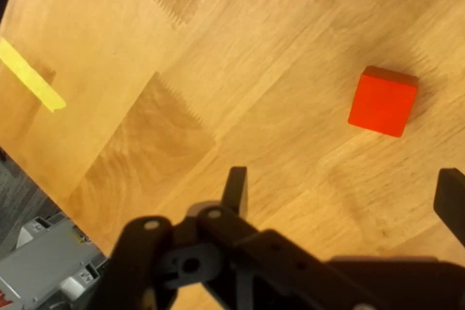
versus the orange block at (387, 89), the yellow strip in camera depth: farther
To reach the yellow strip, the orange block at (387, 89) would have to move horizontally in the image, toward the left.
